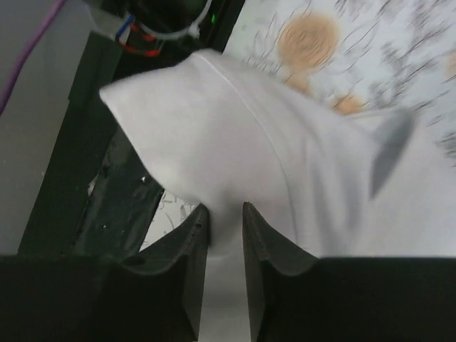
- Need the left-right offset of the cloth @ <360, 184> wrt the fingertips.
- Right 84 mm
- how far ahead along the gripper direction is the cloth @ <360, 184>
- 26 mm
